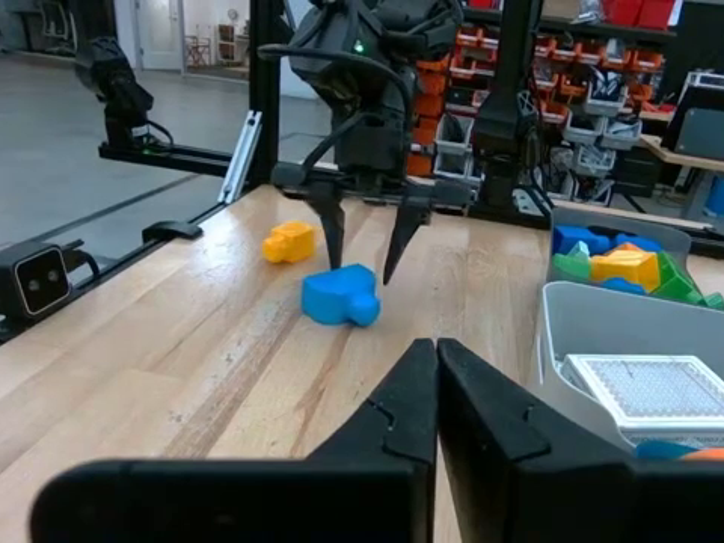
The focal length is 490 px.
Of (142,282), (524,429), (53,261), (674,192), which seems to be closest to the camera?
(524,429)

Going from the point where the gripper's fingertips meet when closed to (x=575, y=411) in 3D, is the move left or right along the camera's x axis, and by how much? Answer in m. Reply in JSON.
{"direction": "right", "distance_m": 0.098}

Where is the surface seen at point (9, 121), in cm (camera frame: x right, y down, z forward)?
(-278.5, -118.8, 399.6)

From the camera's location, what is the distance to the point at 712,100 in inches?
79.01

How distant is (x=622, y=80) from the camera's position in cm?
205.1

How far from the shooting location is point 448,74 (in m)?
2.496

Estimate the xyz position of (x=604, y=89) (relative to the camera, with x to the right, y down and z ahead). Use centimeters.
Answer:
(105.0, -78.6, 206.3)

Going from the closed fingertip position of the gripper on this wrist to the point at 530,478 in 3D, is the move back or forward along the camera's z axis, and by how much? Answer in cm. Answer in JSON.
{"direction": "back", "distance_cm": 5.6}

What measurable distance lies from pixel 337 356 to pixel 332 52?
9.18 inches

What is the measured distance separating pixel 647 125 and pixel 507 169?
2165mm

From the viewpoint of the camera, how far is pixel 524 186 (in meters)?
0.757

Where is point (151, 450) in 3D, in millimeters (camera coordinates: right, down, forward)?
(-121, 104, 288)

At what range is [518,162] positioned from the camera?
689mm

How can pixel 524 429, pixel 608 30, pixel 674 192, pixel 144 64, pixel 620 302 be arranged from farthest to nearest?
pixel 144 64 → pixel 674 192 → pixel 608 30 → pixel 620 302 → pixel 524 429

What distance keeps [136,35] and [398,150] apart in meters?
5.359

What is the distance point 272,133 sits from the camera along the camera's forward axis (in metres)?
0.753

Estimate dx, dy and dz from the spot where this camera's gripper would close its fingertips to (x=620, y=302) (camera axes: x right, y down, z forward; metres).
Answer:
(0.171, 0.003, 0.236)

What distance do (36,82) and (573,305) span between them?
6.059m

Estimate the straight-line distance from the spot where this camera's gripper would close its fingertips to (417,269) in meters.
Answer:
0.441

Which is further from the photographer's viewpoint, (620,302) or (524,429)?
(620,302)

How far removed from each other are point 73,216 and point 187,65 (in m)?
2.965

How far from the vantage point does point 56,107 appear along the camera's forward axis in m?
4.460

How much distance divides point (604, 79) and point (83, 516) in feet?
8.028

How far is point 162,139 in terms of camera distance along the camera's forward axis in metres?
0.882

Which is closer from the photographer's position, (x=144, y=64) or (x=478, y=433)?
(x=478, y=433)

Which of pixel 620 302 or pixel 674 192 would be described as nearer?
pixel 620 302

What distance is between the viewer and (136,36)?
4784mm
